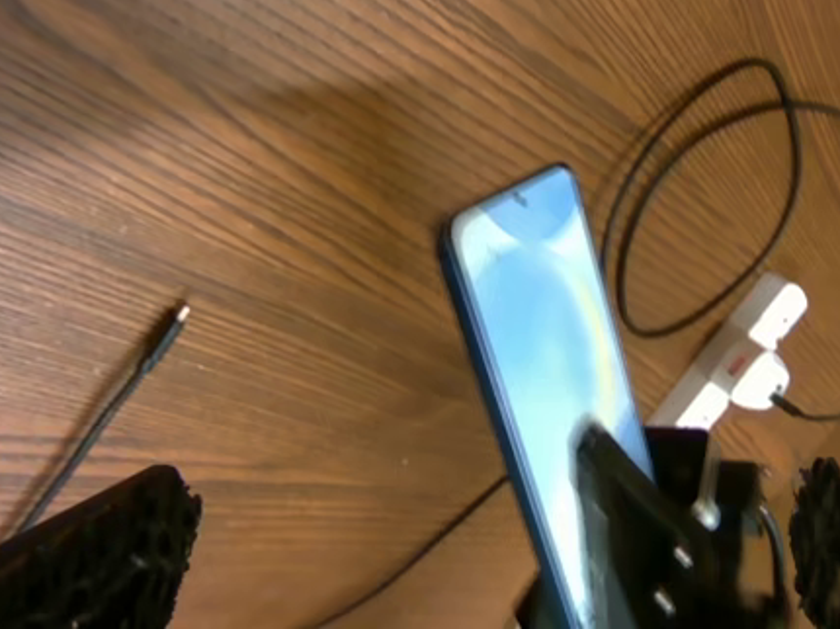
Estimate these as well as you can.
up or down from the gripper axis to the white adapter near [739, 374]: down
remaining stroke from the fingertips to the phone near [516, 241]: 106 mm
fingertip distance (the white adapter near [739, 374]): 442 mm
